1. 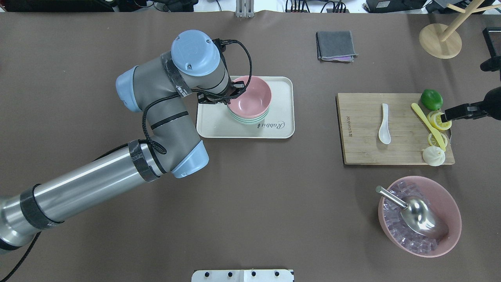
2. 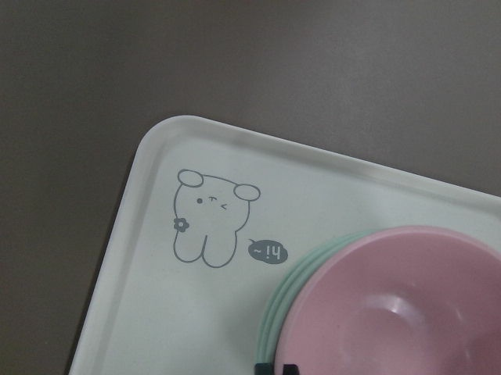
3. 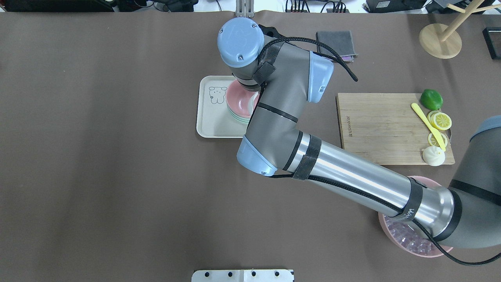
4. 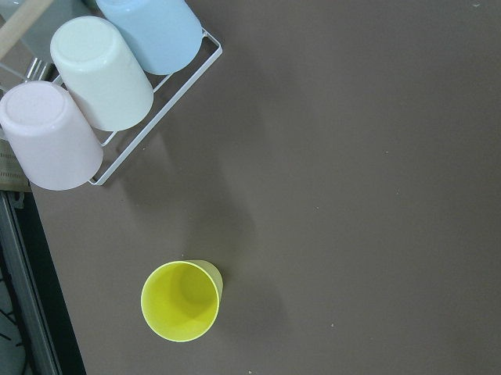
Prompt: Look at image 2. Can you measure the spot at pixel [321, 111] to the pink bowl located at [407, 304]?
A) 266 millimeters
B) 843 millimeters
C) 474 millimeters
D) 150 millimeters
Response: D

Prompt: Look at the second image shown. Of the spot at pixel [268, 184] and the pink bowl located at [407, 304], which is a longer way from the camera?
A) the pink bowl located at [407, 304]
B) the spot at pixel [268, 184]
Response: B

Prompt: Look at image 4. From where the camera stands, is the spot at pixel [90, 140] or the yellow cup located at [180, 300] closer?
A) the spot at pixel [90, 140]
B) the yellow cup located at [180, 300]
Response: A

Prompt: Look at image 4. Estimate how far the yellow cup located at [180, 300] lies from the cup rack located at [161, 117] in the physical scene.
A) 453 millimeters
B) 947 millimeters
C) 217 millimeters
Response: C

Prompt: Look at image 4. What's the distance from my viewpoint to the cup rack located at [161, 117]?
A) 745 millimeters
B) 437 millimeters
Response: B

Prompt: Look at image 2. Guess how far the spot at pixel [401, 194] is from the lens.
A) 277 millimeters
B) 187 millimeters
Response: A

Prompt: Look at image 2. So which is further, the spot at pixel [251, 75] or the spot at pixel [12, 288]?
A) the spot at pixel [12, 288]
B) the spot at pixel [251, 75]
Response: B

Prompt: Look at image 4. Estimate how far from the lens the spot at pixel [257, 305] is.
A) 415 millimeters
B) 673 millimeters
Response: A

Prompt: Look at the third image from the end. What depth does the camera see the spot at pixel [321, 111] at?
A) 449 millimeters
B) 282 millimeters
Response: B

